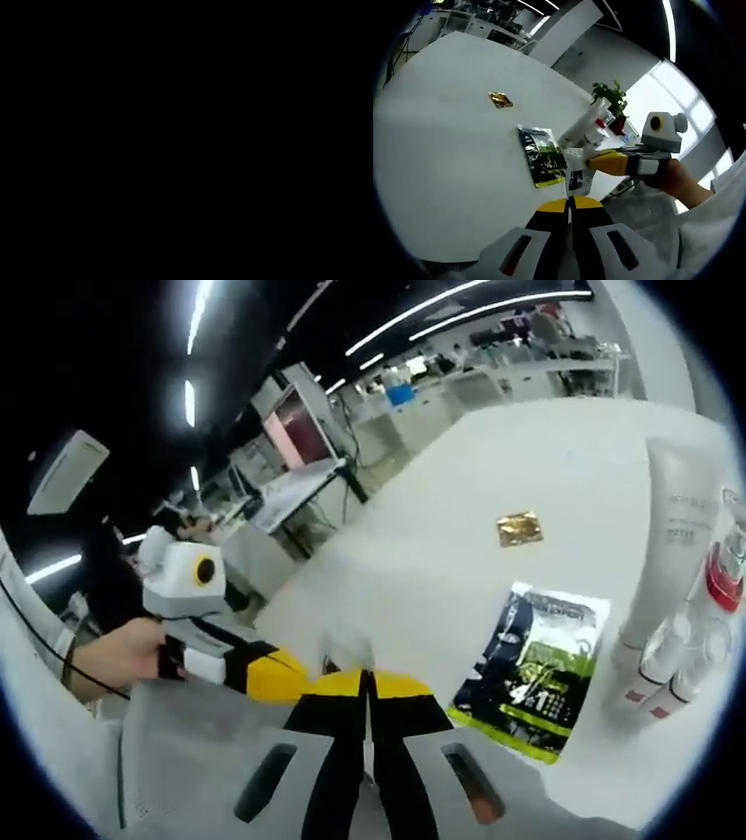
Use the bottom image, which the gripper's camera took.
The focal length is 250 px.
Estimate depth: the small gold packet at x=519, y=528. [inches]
11.9 inches.
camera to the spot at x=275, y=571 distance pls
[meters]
1.887 meters.
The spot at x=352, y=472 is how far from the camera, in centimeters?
75.7 centimeters.
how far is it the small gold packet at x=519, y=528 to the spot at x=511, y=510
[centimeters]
5.0 centimeters.
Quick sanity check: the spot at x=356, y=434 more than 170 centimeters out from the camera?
Yes.
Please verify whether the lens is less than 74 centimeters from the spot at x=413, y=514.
Yes.
